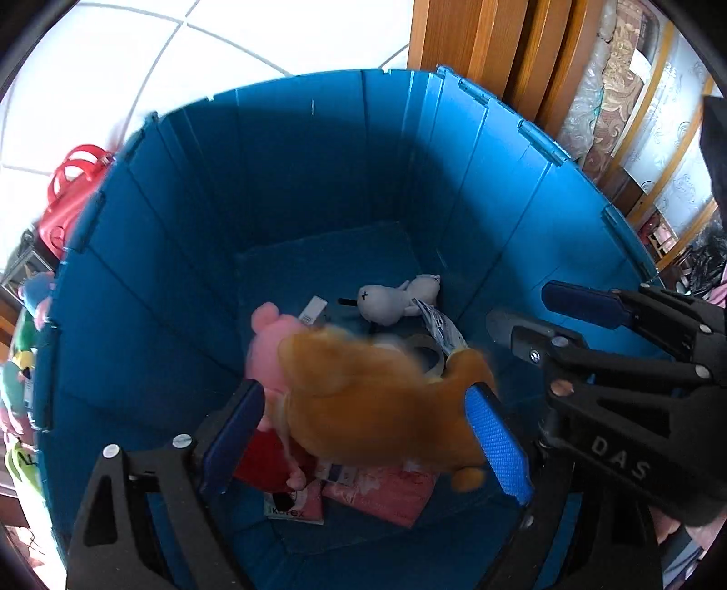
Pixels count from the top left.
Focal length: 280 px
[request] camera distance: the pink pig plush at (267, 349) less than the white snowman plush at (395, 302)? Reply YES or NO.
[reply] YES.
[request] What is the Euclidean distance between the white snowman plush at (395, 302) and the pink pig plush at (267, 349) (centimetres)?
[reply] 18.7 cm.
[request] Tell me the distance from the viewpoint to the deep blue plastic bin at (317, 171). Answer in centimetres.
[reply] 37.9 cm.
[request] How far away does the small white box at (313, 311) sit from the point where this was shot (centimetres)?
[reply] 36.9 cm.
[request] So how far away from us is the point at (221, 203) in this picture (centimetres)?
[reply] 36.9 cm.
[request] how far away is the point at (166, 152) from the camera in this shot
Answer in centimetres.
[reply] 24.1 cm.
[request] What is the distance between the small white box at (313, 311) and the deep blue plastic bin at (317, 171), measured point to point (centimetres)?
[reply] 20.7 cm.
